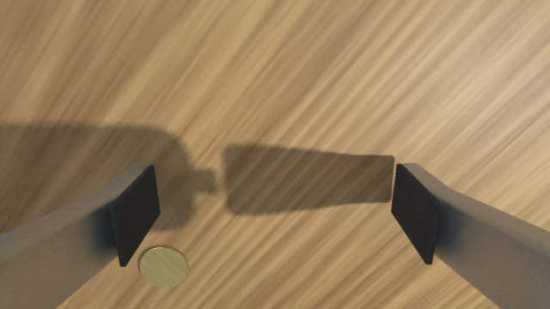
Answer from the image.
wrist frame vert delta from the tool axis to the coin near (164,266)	39 mm down.
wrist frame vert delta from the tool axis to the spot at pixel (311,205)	11 mm down.
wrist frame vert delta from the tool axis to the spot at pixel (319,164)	7 mm up.
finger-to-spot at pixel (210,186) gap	28 mm.
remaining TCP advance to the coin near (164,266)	5 mm.
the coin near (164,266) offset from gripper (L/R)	48 mm to the left.
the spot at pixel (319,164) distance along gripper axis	8 mm.
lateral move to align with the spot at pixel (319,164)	17 mm to the right.
